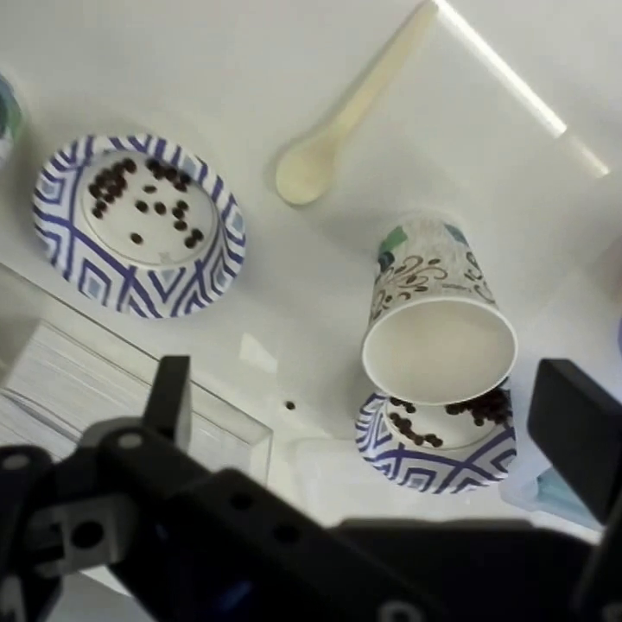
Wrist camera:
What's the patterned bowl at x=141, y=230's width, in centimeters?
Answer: I'd say 15.2 centimeters.
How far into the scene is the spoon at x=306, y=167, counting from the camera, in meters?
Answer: It's 0.420 meters away.
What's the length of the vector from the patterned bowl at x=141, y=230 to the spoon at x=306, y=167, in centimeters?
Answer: Estimated: 13.4 centimeters.
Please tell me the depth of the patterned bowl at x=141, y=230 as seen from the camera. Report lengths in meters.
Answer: Approximately 0.474 meters.
